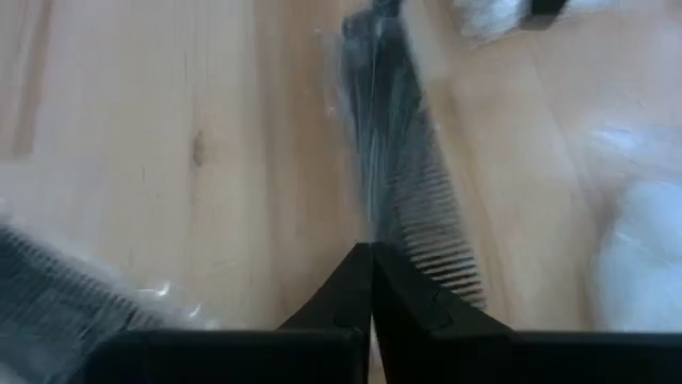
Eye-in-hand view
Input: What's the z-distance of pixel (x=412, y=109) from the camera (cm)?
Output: Around 14.7 cm
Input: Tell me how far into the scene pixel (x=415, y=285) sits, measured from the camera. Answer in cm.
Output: Around 7.5 cm
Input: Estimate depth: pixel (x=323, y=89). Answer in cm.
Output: Around 14.8 cm
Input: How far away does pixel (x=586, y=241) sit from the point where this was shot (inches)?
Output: Around 5.0 in
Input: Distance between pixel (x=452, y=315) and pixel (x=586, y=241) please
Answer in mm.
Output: Around 96 mm
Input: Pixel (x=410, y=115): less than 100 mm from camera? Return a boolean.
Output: False
